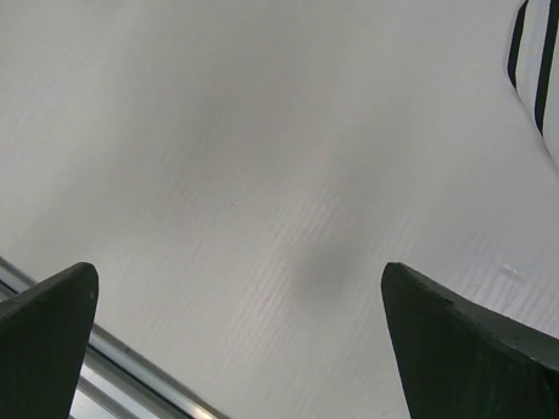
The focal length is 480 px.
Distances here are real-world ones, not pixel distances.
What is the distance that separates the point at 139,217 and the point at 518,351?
0.964 feet

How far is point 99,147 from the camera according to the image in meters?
0.350

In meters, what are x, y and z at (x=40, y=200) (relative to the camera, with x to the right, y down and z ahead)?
(-0.185, -0.007, 0.357)

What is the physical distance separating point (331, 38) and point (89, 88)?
7.25 inches

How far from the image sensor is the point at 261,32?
13.00 inches

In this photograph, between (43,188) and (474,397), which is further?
(43,188)

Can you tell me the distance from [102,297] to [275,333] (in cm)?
13.1

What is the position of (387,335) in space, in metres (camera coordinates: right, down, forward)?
(0.068, 0.079, 0.304)

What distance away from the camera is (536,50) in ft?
0.935

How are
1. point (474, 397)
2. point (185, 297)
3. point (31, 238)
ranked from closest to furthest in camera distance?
point (474, 397) < point (185, 297) < point (31, 238)

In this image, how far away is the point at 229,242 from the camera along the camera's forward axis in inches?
12.86

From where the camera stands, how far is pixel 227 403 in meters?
0.322

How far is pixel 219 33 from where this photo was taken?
0.336m

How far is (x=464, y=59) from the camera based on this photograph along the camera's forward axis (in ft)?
0.996

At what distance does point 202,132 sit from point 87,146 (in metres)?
0.093

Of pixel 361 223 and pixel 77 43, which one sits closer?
pixel 361 223

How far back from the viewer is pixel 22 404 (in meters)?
0.097

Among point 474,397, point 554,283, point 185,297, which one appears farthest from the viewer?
point 185,297

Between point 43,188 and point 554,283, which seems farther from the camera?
point 43,188

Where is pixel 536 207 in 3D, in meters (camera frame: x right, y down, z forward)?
(0.152, -0.001, 0.291)

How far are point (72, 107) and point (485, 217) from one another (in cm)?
30.2

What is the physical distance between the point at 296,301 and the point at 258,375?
56 millimetres

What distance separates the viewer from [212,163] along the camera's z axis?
1.089 ft
